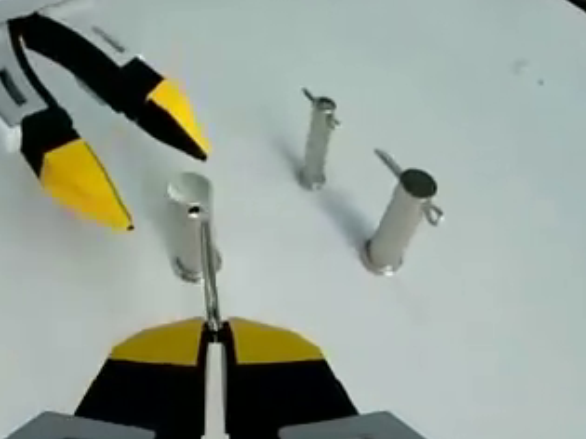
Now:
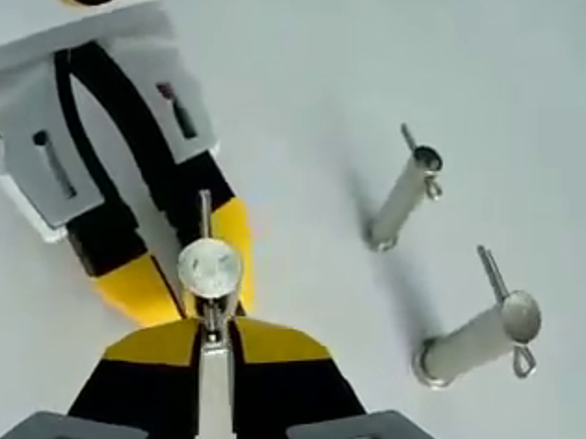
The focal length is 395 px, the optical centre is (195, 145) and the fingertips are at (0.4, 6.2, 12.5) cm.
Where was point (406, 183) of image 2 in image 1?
[318, 130]
